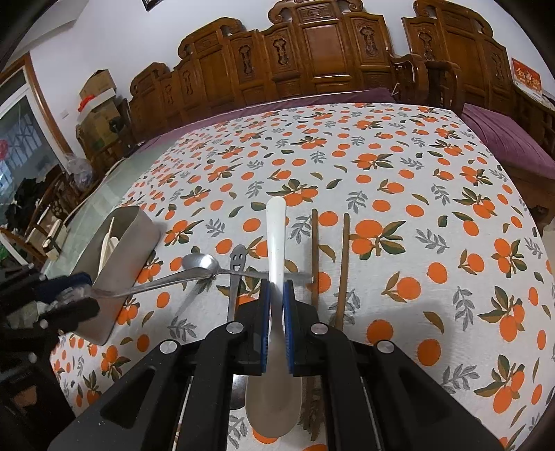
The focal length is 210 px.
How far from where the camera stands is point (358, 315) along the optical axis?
149 millimetres

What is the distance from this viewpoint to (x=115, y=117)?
1.27 m

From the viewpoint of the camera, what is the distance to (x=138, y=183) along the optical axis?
1.618ft

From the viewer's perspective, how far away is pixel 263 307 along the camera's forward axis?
93 millimetres

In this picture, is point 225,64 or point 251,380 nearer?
point 251,380

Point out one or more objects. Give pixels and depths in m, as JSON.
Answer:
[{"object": "white ceramic spoon", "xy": [276, 239], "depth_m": 0.138}]

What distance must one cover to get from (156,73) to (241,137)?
60.43 inches

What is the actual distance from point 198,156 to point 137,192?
0.19 metres

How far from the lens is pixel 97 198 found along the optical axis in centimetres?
62.2

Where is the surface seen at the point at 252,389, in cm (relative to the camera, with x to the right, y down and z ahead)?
(-1.3, 8.7, 9.6)

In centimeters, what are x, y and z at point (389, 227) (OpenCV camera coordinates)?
(11.2, -0.7, 19.2)

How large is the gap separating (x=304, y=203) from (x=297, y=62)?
109.7cm

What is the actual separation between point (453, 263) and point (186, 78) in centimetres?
169.9

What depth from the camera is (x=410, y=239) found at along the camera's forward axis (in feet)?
0.58

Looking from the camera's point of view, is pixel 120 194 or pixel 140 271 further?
pixel 120 194

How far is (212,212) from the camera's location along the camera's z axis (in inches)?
11.29

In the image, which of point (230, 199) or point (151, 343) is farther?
point (230, 199)

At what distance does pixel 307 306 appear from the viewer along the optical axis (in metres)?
0.10
